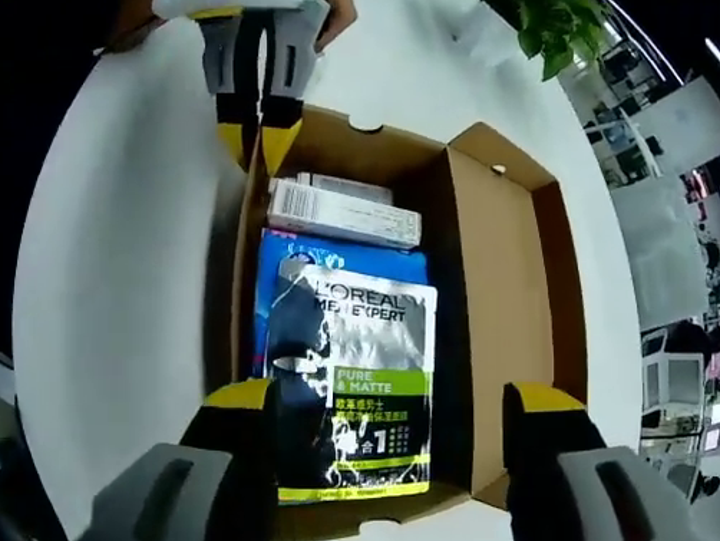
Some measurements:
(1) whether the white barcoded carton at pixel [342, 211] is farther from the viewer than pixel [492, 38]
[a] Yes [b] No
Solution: b
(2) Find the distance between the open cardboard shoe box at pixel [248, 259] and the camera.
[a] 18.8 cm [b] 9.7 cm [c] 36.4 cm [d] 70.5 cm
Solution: a
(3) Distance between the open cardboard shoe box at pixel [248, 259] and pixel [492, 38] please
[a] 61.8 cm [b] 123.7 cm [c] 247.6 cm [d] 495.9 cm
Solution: a
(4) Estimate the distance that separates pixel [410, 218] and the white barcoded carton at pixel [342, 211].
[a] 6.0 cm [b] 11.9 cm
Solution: a
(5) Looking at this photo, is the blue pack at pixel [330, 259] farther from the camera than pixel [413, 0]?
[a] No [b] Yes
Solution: a
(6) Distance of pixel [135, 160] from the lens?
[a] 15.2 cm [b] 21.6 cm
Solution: b
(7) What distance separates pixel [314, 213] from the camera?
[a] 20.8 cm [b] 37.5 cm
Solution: a
